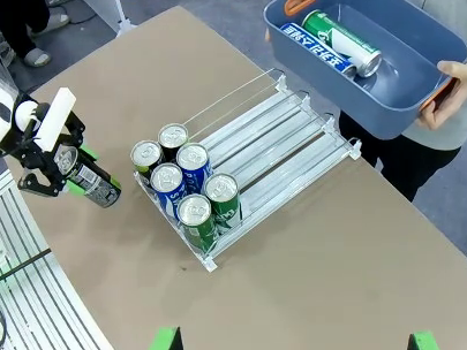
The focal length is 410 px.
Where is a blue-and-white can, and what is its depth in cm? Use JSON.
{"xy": [166, 180], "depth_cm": 62.3}
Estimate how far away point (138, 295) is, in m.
0.693
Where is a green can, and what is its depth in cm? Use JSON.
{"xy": [220, 188], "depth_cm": 62.3}
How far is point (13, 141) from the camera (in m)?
0.419
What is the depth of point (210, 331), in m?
0.675
